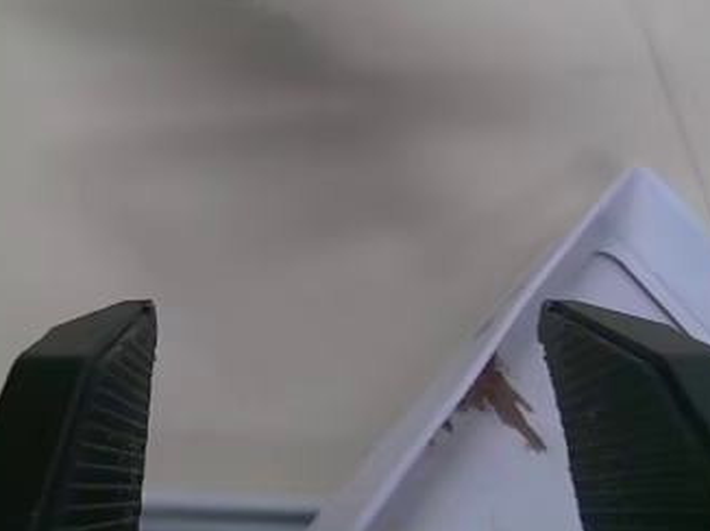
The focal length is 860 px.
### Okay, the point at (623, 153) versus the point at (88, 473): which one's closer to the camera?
point at (88, 473)

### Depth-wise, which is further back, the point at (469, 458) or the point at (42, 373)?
point at (469, 458)

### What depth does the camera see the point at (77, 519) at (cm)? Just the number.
6.5

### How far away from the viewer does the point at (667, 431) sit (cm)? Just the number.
7.5

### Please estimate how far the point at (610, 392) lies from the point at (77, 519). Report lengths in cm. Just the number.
5.1

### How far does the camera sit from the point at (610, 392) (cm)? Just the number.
8.6

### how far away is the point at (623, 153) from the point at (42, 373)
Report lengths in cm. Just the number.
28.0

